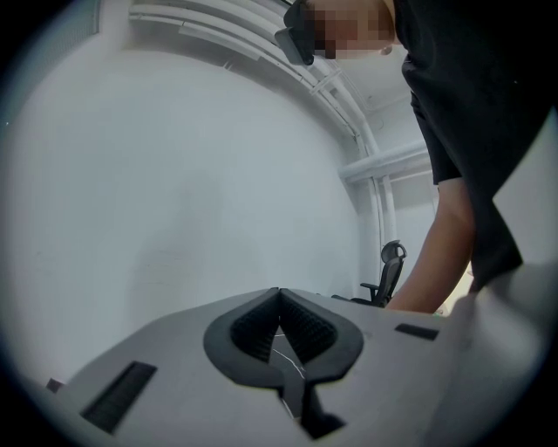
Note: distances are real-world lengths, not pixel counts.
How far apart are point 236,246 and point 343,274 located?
4.260ft

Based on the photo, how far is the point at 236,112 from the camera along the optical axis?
30.38 inches

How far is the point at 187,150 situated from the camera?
580 millimetres

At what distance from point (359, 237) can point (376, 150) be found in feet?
3.857

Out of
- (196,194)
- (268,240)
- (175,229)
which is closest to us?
(175,229)

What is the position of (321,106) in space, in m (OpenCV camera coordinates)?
(0.613, -1.731, 1.499)

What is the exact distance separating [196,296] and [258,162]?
0.886m

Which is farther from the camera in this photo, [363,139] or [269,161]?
[363,139]

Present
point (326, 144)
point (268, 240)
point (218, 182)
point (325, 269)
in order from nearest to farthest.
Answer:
point (218, 182) < point (268, 240) < point (325, 269) < point (326, 144)

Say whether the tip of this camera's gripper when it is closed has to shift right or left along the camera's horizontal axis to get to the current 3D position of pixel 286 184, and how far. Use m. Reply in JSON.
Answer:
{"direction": "right", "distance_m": 0.046}

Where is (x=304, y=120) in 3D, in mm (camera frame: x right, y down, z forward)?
(288, -1175, 1260)

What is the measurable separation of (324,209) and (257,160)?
0.784m

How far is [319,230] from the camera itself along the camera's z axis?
1178mm

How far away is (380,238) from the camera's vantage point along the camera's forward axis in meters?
1.375

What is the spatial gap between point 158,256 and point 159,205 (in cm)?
23.6

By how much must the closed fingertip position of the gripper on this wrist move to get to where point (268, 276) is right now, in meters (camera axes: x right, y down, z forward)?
(-0.075, 0.284, 0.707)

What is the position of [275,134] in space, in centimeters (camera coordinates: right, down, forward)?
(-2.9, -75.6, 97.9)

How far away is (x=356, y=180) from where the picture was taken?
155.8 cm

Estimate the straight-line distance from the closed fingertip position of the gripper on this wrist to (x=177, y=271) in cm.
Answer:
66.0

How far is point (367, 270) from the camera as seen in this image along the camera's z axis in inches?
63.60

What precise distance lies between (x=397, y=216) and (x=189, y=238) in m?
2.070

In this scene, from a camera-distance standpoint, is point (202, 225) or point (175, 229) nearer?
point (175, 229)

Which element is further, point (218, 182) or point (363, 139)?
point (363, 139)

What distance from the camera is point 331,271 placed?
125.3 cm

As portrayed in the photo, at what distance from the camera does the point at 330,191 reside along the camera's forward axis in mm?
1366

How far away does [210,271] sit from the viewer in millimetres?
613

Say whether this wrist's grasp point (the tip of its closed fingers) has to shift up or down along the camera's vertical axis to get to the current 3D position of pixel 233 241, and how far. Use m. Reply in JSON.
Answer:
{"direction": "down", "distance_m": 0.043}
